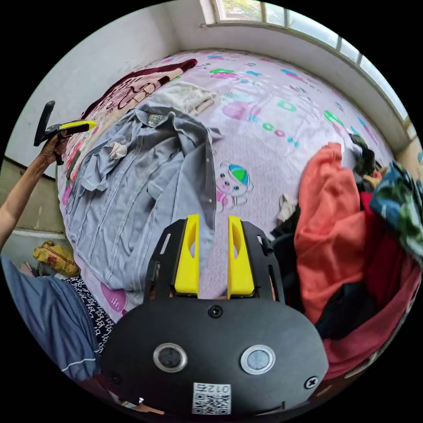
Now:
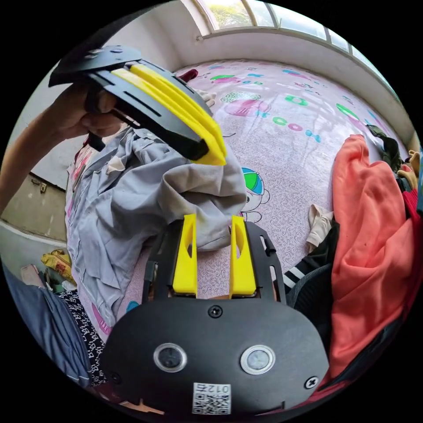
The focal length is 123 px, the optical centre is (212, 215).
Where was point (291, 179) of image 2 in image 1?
[270, 175]
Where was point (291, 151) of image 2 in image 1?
[273, 154]
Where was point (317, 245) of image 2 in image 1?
[283, 221]
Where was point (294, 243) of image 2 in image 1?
[268, 218]
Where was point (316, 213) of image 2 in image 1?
[285, 200]
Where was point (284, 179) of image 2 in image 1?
[265, 175]
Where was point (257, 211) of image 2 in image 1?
[244, 196]
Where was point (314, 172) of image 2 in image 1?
[288, 172]
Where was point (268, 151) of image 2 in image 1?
[255, 152]
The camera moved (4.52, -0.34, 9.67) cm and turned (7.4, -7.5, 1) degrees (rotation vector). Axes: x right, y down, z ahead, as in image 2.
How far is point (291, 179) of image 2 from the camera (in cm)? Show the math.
Same point in image 1: (270, 175)
Lens distortion: too large to triangulate
Depth by eye ≈ 21.3 cm
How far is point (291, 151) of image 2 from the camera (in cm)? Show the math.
Same point in image 1: (273, 154)
Lens distortion: too large to triangulate
Depth by eye ≈ 23.0 cm
